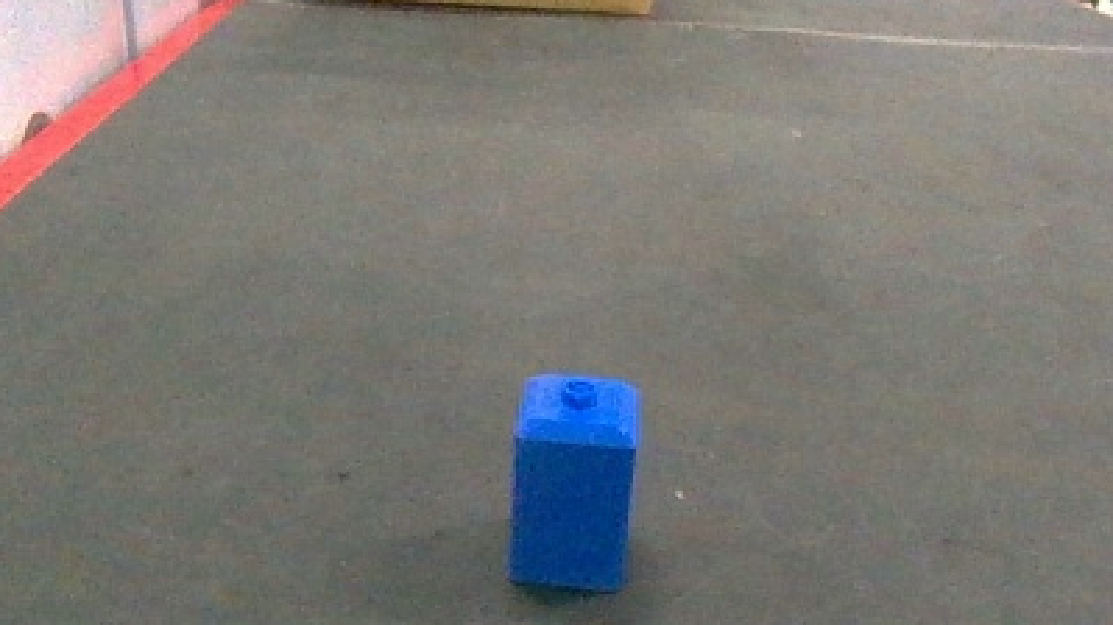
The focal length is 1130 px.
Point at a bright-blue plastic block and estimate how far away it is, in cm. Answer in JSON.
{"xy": [578, 419], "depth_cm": 42.0}
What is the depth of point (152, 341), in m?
0.620
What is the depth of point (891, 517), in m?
0.501
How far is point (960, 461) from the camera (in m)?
0.546
